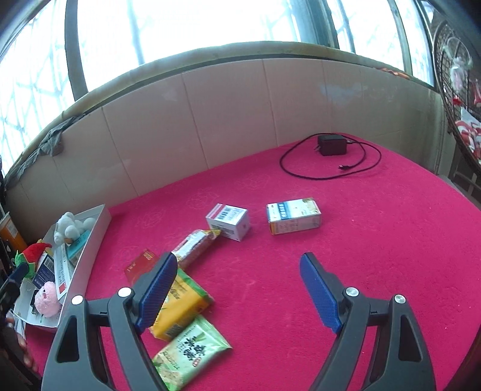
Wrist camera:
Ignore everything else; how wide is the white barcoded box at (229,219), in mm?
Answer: 42 mm
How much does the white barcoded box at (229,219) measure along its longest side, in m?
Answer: 0.06 m
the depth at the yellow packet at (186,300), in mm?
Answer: 160 mm
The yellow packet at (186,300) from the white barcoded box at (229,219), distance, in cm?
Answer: 12 cm
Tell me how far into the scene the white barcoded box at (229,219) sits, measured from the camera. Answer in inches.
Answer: 9 in
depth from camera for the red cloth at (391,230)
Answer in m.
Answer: 0.19 m
